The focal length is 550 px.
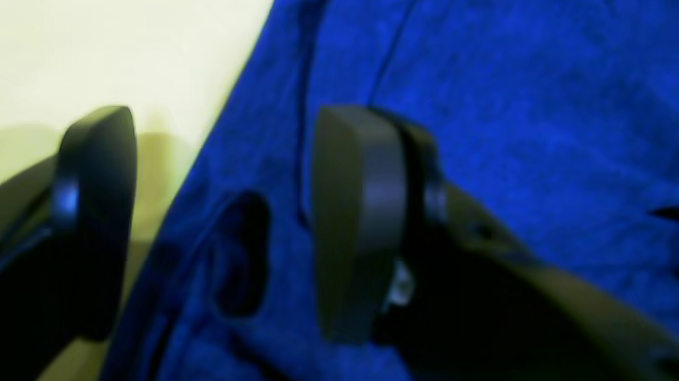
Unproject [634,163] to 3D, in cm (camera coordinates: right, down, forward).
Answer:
(12.8, -1.2, 27.0)

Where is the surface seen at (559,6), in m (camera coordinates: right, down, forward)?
(0.080, -0.069, 0.221)

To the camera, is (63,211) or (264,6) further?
(264,6)

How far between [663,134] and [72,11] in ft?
0.848

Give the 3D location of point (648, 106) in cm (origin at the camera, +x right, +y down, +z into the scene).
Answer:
(13.1, -3.7, 26.4)

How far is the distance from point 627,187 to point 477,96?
10.1 cm

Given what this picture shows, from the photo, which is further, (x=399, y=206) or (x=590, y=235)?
(x=590, y=235)

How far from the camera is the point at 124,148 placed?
10.1 cm

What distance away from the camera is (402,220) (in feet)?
0.292

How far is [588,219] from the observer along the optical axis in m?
0.257

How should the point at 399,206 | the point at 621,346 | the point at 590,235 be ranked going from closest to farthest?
the point at 621,346
the point at 399,206
the point at 590,235

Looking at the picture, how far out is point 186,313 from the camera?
14.5 cm

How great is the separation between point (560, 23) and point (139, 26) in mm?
161

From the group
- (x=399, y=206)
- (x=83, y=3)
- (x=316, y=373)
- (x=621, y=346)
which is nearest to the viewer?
(x=621, y=346)

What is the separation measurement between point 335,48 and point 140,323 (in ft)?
0.314

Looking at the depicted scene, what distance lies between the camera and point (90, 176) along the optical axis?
3.26 inches

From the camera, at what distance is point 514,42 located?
0.212 metres

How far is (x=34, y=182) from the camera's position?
0.084 metres

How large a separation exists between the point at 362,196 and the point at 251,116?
75 millimetres

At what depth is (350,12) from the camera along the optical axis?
0.164 metres

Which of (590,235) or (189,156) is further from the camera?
(590,235)

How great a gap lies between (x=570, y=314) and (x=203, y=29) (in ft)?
0.381

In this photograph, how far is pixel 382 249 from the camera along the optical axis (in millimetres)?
90
